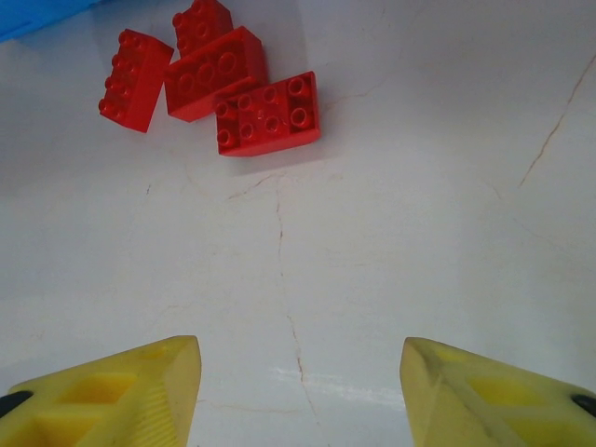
Q1. Between saying the red lego @ <133, 84> is on the photo's right and saying it is on the photo's left, which is the mistake, the first or the second?
A1. the first

Q2. Which side of the red two-by-four brick @ <228, 67> would I tap, left or right as seen in the image, to move it farther from the red lego @ <133, 84>?
A2. left

